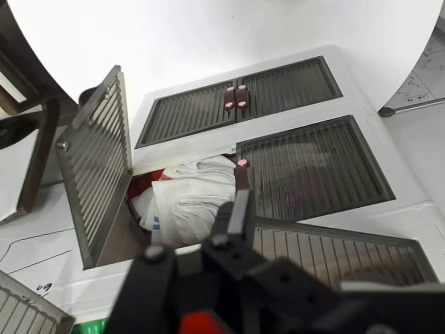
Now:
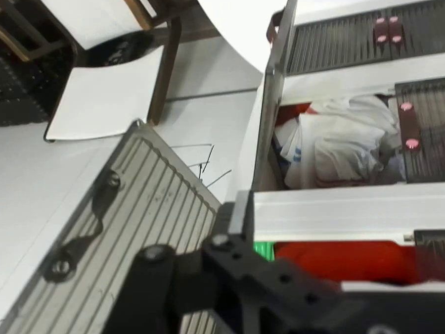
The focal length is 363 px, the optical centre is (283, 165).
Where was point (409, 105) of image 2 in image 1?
[245, 161]
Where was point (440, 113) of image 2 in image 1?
[274, 164]
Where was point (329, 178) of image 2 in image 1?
[192, 241]
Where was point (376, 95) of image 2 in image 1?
[223, 155]
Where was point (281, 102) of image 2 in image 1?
[133, 172]
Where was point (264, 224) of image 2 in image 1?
[96, 301]
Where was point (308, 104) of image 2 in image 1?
[162, 171]
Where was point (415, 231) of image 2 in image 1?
hidden
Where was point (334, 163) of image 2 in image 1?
[191, 225]
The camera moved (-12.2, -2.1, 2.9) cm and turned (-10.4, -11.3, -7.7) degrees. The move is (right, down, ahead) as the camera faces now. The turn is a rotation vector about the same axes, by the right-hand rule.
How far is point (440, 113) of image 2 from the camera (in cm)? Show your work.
In image 1: (274, 164)
Lens distortion: small
With the camera's turn undone = (274, 164) rotated by (10.4, 11.3, 7.7) degrees = (351, 100)
Shift in x = 351 - 440 = -89 px
Pixels from centre = 351 - 283 = 68 px
Depth = (focal length * move right - pixels from centre * move ahead) / shift = (363 * (-12.2) - 68 * 2.9) / (-89) = (-4428.6 - 197.2) / (-89) = -4625.8 / (-89) = 52.0 cm
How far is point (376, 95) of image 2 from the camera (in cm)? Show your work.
In image 1: (223, 155)
Lens distortion: small
With the camera's turn undone = (223, 155) rotated by (10.4, 11.3, 7.7) degrees = (301, 85)
Shift in x = 301 - 376 = -75 px
Pixels from centre = 301 - 283 = 18 px
Depth = (focal length * move right - pixels from centre * move ahead) / shift = (363 * (-12.2) - 18 * 2.9) / (-75) = (-4428.6 - 52.2) / (-75) = -4480.8 / (-75) = 59.7 cm
